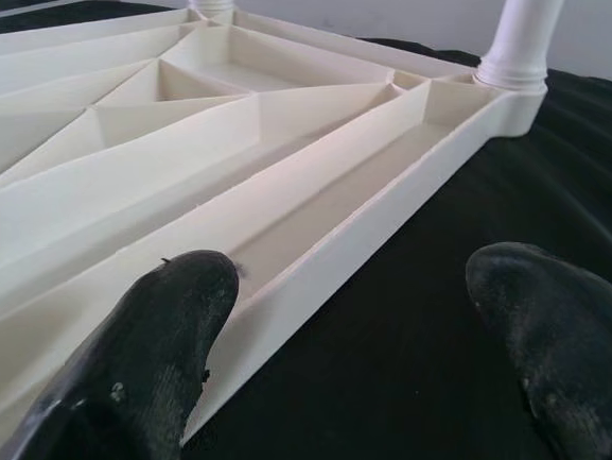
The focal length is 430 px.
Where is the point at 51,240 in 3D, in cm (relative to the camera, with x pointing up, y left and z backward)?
(-0.4, 10.1, -17.1)

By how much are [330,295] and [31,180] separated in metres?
0.12

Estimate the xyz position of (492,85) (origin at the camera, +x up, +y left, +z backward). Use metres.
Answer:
(0.102, -0.132, -0.295)

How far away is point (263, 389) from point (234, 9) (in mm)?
405

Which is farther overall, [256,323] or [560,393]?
[256,323]

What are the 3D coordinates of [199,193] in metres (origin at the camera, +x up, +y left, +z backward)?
(0.018, 0.053, -0.214)

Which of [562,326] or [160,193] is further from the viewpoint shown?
[160,193]

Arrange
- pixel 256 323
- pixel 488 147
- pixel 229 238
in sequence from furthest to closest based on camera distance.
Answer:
pixel 488 147 → pixel 229 238 → pixel 256 323

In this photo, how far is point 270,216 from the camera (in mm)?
203

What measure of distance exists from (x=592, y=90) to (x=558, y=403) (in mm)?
460

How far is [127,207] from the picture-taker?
19.6 cm

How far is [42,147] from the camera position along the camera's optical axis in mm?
203

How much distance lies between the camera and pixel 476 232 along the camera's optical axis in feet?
0.74

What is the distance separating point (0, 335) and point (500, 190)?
0.834 feet

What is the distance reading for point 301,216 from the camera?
211 mm

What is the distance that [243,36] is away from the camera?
383mm

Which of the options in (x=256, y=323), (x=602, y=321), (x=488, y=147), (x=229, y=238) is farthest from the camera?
(x=488, y=147)

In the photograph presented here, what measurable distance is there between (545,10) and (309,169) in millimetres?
205

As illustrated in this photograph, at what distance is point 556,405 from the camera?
6.9cm

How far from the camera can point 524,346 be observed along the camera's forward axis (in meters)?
0.07

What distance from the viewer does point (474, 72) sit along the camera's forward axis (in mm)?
307

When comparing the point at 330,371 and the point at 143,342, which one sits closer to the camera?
the point at 143,342

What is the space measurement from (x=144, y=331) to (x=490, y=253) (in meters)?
0.07
